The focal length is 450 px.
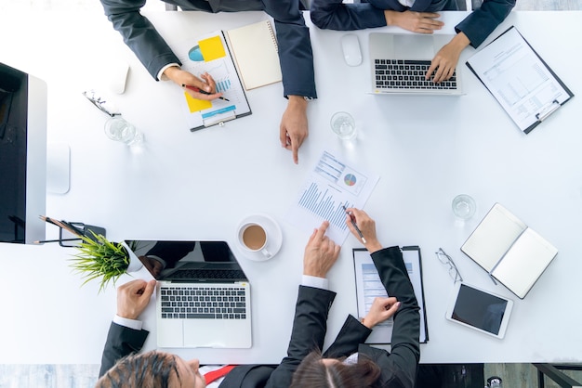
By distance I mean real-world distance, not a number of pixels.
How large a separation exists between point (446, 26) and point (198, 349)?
4.26 ft

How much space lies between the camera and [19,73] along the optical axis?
123cm

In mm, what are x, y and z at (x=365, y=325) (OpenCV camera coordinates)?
(223, 391, 1324)

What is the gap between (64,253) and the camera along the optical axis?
141cm

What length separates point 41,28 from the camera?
1.44m

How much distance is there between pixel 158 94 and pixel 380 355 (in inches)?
41.6

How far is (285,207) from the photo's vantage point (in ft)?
4.58

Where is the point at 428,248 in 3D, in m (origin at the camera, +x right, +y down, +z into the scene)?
(0.42, 0.17, 1.37)

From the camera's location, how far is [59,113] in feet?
4.71

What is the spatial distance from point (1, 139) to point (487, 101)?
1.42 meters

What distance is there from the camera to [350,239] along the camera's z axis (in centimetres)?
138

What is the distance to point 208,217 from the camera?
4.59 feet

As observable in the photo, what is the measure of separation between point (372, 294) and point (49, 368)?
1.74 m

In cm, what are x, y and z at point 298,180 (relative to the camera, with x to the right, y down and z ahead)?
(2, -4, 140)

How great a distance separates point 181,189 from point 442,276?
0.85m

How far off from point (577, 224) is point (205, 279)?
116 centimetres

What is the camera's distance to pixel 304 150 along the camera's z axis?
4.63 feet

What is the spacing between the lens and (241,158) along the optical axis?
1409mm
